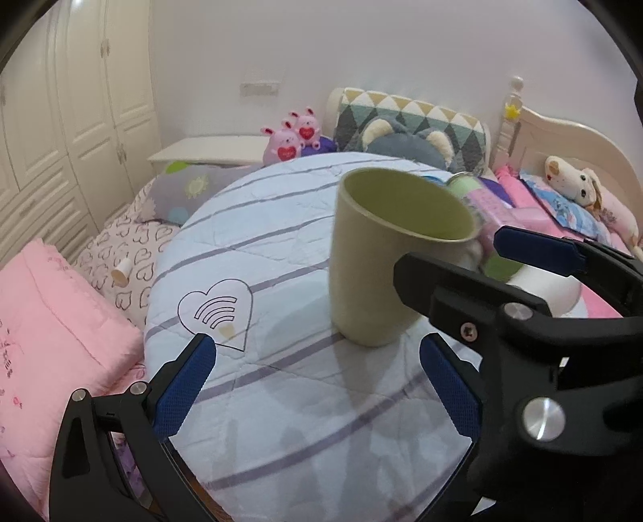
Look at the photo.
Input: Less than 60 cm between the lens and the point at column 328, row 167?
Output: yes
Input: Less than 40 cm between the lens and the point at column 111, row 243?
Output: no
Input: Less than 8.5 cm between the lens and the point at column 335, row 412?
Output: no
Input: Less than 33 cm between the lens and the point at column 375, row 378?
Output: yes
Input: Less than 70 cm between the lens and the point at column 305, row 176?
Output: yes
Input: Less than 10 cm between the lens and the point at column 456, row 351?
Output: no
